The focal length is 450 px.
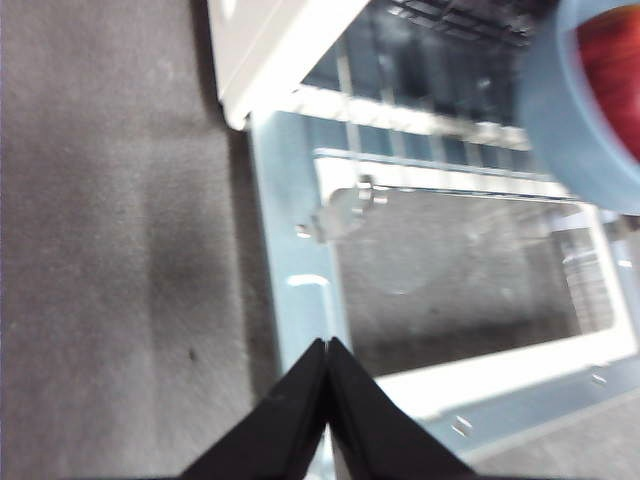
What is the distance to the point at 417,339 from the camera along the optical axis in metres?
0.267

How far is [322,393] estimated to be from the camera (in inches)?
4.07

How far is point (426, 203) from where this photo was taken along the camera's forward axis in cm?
30.4

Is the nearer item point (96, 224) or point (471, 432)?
point (96, 224)

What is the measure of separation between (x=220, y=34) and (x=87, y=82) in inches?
2.55

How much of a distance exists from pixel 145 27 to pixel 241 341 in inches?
6.51

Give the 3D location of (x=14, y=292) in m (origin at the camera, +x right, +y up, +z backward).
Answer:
(-0.118, -0.020, -0.172)

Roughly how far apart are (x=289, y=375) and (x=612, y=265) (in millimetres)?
328

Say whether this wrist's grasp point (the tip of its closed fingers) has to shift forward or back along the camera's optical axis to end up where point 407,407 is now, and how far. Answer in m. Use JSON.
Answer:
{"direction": "forward", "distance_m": 0.078}

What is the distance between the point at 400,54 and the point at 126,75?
0.156 m

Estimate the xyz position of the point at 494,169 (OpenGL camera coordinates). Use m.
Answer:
(0.108, 0.046, -0.294)

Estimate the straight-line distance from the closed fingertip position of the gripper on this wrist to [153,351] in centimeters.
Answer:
10.2

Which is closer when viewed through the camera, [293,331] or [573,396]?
[293,331]

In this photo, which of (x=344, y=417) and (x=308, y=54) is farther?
(x=308, y=54)

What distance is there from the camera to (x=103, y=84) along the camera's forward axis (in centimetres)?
21.2

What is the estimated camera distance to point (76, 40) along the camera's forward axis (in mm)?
212

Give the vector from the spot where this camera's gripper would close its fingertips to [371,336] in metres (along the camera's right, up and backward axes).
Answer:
(0.023, -0.023, -0.128)

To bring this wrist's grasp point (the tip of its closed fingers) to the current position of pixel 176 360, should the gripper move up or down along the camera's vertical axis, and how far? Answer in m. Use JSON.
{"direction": "down", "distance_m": 0.022}

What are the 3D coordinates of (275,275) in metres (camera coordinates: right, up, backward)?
(-0.021, -0.014, -0.186)

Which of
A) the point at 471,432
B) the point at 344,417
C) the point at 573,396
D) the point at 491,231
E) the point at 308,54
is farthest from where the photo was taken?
the point at 491,231

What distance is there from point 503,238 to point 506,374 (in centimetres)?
12.5

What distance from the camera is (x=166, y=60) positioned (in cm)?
23.3

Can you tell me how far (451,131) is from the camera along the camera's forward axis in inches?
10.98

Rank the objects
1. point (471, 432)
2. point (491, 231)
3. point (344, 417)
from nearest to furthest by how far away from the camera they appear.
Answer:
point (344, 417)
point (471, 432)
point (491, 231)

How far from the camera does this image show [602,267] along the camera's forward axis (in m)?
0.337

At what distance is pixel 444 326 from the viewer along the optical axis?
11.08 inches

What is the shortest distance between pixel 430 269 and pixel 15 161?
0.735ft
